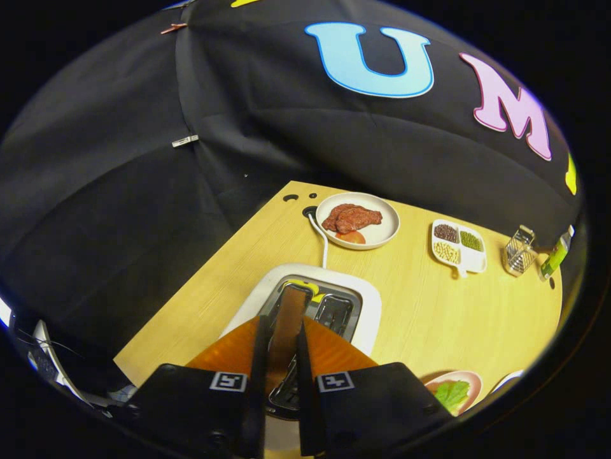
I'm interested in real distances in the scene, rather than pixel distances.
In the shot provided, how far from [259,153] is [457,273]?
690mm

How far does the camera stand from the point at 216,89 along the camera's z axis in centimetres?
50.8

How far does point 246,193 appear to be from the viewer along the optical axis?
78.6 centimetres

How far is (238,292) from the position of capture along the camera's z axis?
1.147 ft

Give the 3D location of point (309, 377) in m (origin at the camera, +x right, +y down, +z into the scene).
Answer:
(0.004, 0.075, 0.070)

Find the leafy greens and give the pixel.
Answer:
(452,393)

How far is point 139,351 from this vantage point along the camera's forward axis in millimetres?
224

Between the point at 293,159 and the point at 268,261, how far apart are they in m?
0.411

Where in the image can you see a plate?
[473,381]

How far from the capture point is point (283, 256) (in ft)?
1.344

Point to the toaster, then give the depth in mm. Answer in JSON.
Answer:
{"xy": [318, 306], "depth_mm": 165}

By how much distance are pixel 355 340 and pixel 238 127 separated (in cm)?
73.2

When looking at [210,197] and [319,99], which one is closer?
[319,99]

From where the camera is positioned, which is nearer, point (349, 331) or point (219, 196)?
point (349, 331)

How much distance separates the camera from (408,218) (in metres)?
0.485

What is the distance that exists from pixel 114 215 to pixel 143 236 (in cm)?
13.9

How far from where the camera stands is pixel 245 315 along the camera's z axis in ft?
0.528

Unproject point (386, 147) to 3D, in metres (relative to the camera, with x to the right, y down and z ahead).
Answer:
(0.219, -0.250, 0.490)

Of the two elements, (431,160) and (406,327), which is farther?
(431,160)

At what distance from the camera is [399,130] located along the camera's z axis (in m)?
0.439
